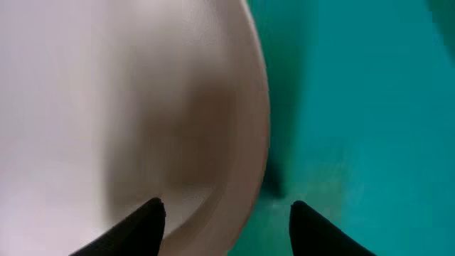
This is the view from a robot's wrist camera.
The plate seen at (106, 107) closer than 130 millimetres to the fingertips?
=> yes
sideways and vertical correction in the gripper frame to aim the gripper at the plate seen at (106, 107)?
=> 50 millimetres left, 38 millimetres up
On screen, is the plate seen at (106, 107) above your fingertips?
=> yes
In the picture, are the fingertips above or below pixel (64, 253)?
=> above
